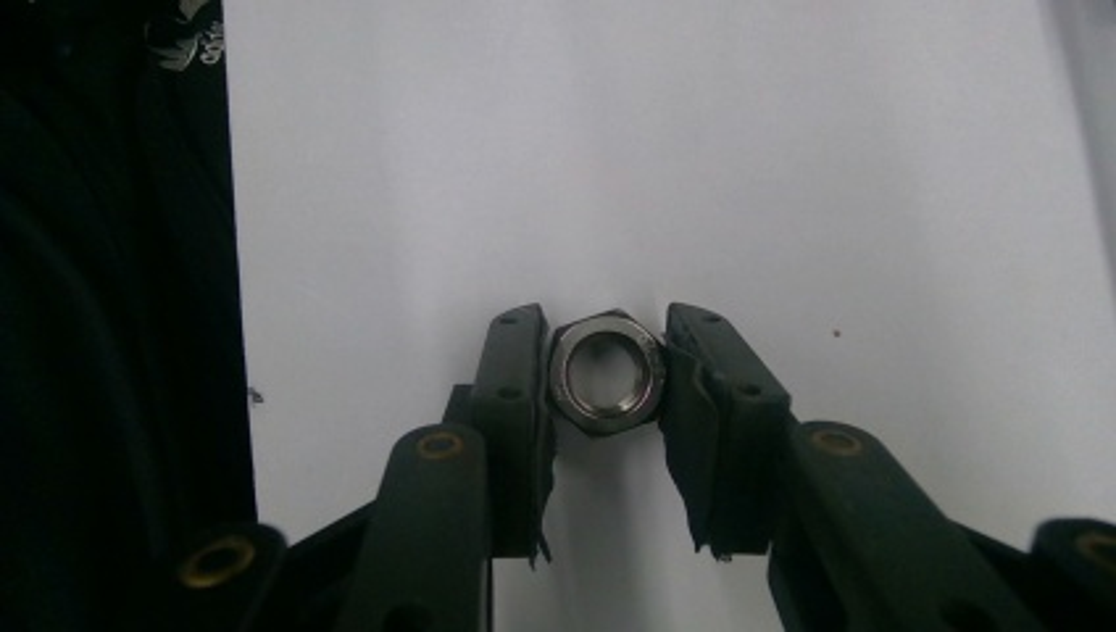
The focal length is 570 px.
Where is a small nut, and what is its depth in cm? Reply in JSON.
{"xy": [601, 417], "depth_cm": 8.8}
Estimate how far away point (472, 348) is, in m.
0.112
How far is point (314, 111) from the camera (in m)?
0.116
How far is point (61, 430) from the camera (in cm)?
15.2
